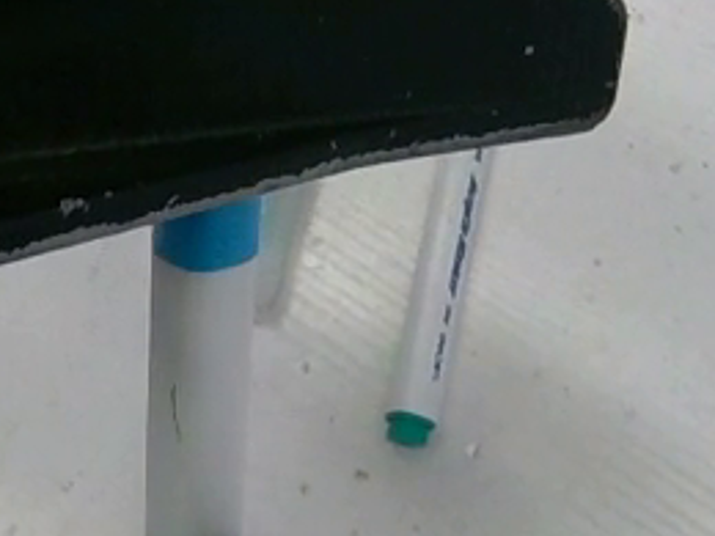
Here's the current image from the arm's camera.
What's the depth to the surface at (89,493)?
29.3 cm
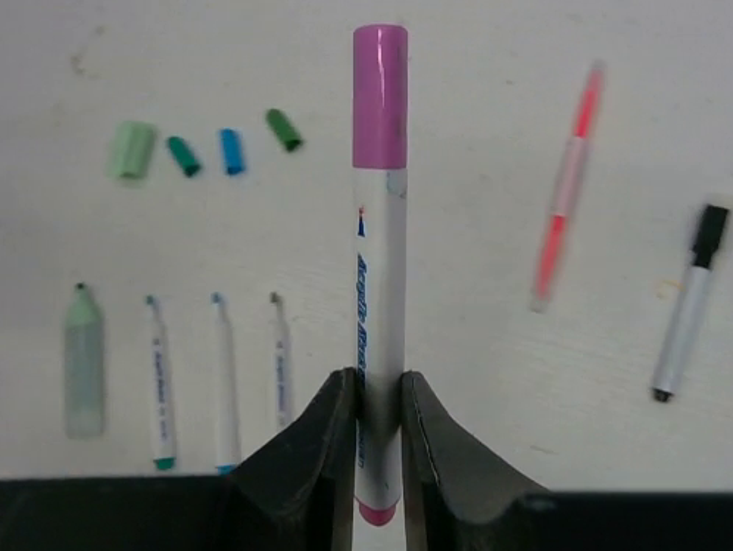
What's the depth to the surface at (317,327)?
34.9 cm
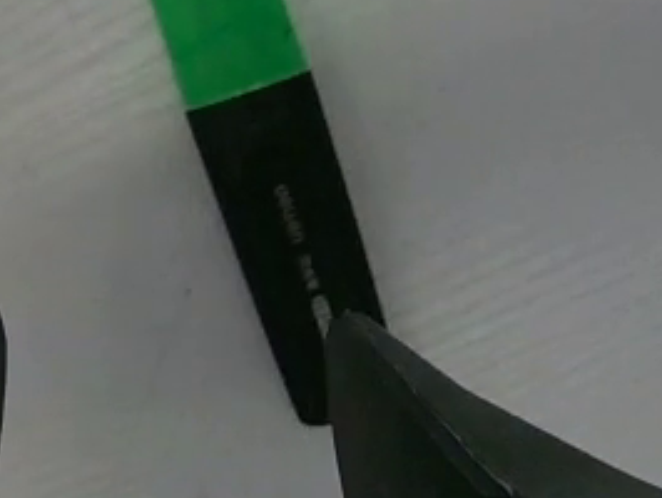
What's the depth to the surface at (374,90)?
21.6 cm
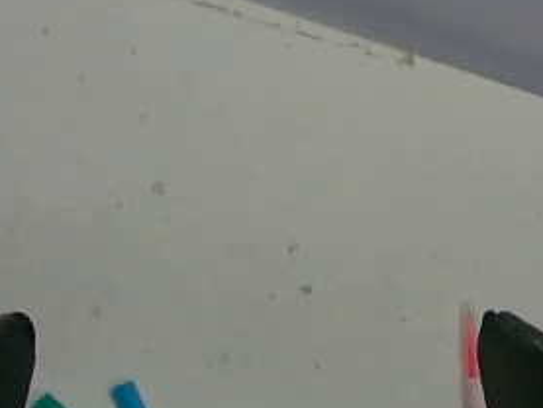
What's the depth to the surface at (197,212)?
46.0 cm
